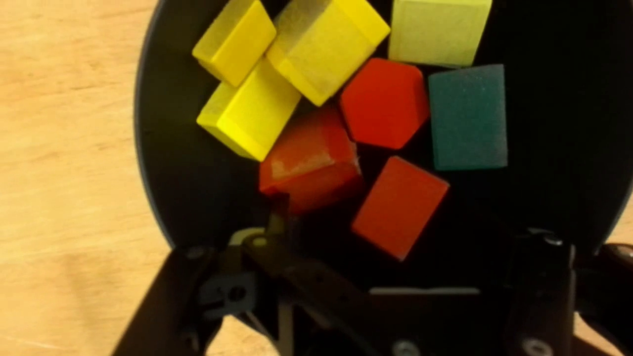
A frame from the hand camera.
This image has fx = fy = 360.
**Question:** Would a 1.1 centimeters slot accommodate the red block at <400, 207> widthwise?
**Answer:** No.

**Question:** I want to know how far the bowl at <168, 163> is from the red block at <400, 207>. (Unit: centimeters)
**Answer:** I get 8.9 centimeters.

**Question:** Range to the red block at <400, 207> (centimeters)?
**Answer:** Looks like 14.4 centimeters.

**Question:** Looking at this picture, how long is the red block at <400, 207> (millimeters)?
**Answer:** 36 millimeters end to end.

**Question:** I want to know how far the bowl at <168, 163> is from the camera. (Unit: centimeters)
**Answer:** The depth is 12.9 centimeters.

